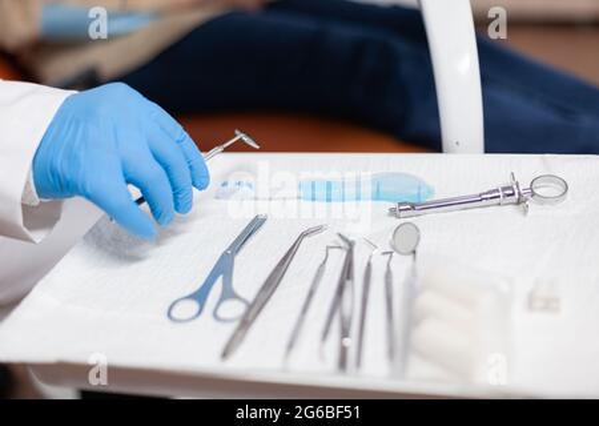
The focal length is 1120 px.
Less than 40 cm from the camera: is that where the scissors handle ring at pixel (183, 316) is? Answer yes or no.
No.
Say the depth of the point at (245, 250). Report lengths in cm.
Its depth is about 83.5 cm.
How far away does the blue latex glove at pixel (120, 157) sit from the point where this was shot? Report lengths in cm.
I'd estimate 84.4 cm.
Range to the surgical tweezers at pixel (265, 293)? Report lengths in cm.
Estimated at 77.7 cm.
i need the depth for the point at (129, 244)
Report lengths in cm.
The camera is 85.8 cm from the point at (129, 244).
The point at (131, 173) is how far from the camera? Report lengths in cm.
Around 84.6 cm.
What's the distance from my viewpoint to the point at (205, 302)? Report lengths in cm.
The point at (205, 302) sits about 77.4 cm away.
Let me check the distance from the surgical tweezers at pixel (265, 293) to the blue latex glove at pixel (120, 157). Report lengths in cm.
16.3 cm or so.
